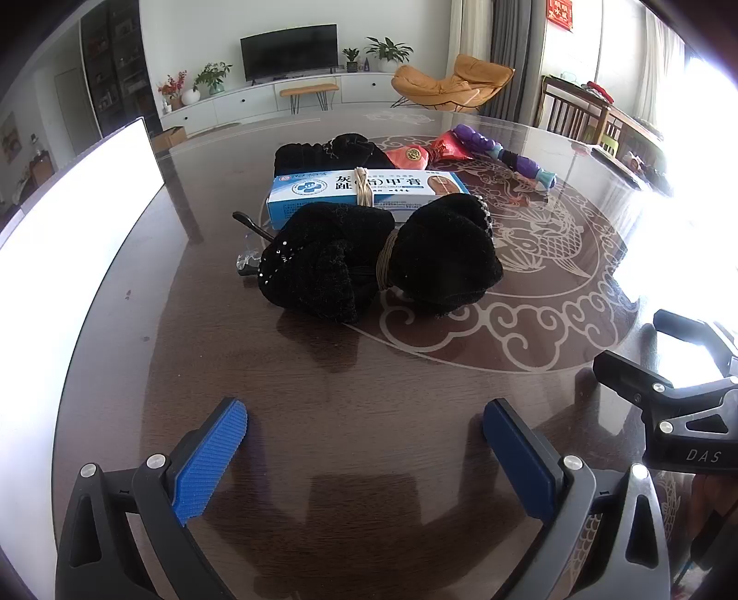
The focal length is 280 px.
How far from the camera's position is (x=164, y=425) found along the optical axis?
4.46 inches

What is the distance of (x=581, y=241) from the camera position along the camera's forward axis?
7.81 inches

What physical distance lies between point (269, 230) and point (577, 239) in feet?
0.888

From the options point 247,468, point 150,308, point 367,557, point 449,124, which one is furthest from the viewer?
point 449,124

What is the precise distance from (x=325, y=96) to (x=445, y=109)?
1.132 m

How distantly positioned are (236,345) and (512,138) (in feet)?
1.736

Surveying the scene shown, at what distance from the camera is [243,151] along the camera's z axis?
0.316 metres

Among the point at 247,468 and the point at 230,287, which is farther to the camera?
the point at 230,287

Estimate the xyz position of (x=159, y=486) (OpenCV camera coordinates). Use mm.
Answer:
(-55, 46, 53)

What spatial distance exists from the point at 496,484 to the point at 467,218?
5.15 inches

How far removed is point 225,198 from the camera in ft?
0.776

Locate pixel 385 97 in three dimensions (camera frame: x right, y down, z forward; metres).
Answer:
(0.217, -1.986, 1.967)

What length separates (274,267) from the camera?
13.3 centimetres

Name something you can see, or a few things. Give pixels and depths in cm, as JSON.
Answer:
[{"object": "blue-and-white box", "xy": [400, 190], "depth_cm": 18.5}]

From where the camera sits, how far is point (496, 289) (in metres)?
0.163

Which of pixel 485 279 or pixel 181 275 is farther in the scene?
pixel 181 275

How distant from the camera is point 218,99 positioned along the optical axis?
5.573 ft

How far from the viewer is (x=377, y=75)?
1798 mm
